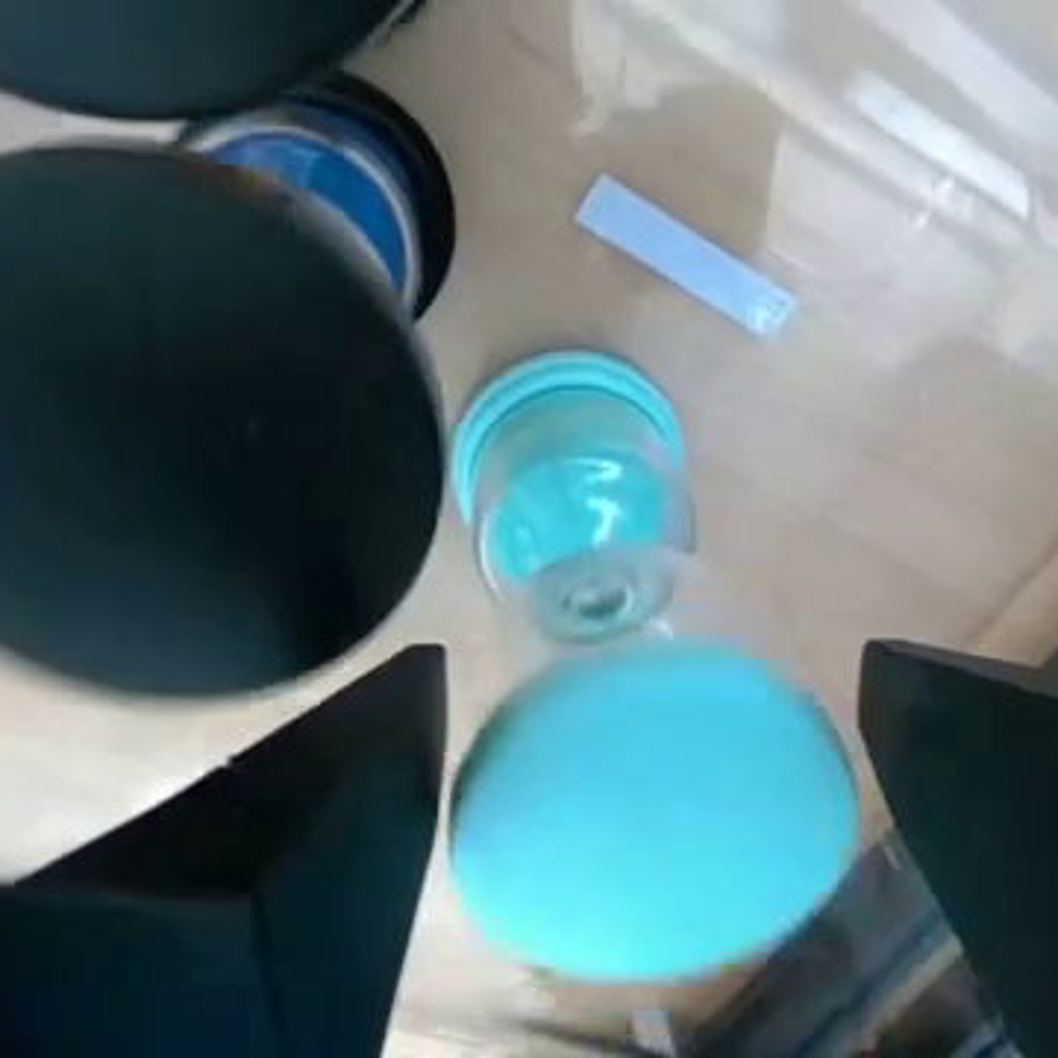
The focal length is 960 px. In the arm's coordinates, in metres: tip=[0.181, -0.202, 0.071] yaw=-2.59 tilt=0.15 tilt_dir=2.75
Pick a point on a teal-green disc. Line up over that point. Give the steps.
Teal-green disc: pixel (650, 809)
Where the gripper would land: (667, 689)
Error right in the picture ≈ -0.004 m
Error up in the picture ≈ -0.002 m
Picture right, in the arm's axes = (cos(yaw), sin(yaw)) = (cos(-2.59), sin(-2.59)) = (-0.852, -0.524)
Picture up, in the arm's axes = (-sin(yaw), cos(yaw)) = (0.524, -0.852)
Move = error right · picture right + error up · picture up = -0.004 · (-0.852, -0.524) + (-0.002) · (0.524, -0.852) = (0.002, 0.004) m
New position = tip + move = (0.181, -0.202) + (0.002, 0.004) = (0.183, -0.198) m
Length of the move = √(0.002² + 0.004²) = 0.004 m
Lined up before moving (within 0.02 m)? 0.004 < 0.02, so yes
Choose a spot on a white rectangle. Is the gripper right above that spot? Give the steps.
White rectangle: pixel (686, 257)
Where the gripper would land: (667, 689)
Error right in the picture ≈ 0.017 m
Error up in the picture ≈ 0.030 m
Picture right, in the arm's axes = (cos(yaw), sin(yaw)) = (cos(-2.59), sin(-2.59)) = (-0.852, -0.524)
Picture up, in the arm's axes = (-sin(yaw), cos(yaw)) = (0.524, -0.852)
Move = error right · picture right + error up · picture up = 0.017 · (-0.852, -0.524) + 0.030 · (0.524, -0.852) = (0.001, -0.034) m
New position = tip + move = (0.181, -0.202) + (0.001, -0.034) = (0.182, -0.236) m
Length of the move = √(0.001² + (-0.034)²) = 0.034 m
Lined up (within 0.02 m)? 0.034 ≥ 0.02, so no
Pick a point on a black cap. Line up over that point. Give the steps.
Black cap: pixel (121, 412)
Where the gripper would land: (667, 689)
Error right in the picture ≈ -0.045 m
Error up in the picture ≈ 0.042 m
Picture right, in the arm's axes = (cos(yaw), sin(yaw)) = (cos(-2.59), sin(-2.59)) = (-0.852, -0.524)
Picture up, in the arm's axes = (-sin(yaw), cos(yaw)) = (0.524, -0.852)
Move = error right · picture right + error up · picture up = -0.045 · (-0.852, -0.524) + 0.042 · (0.524, -0.852) = (0.060, -0.012) m
New position = tip + move = (0.181, -0.202) + (0.060, -0.012) = (0.241, -0.214) m
Length of the move = √(0.060² + (-0.012)²) = 0.061 m
Lined up before moving (within 0.02 m)? 0.061 ≥ 0.02, so no
